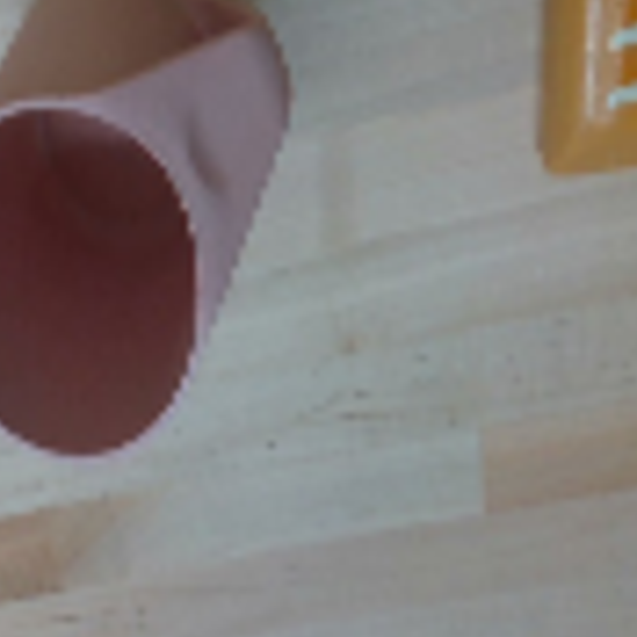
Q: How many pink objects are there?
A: Just one
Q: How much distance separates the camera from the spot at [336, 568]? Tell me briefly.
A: Around 427 mm.
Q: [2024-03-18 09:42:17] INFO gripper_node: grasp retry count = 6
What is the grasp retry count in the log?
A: 6 retries
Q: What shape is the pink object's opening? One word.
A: Oval
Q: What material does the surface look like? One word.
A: Wood
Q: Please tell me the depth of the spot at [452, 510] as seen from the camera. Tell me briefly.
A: Roughly 417 mm.
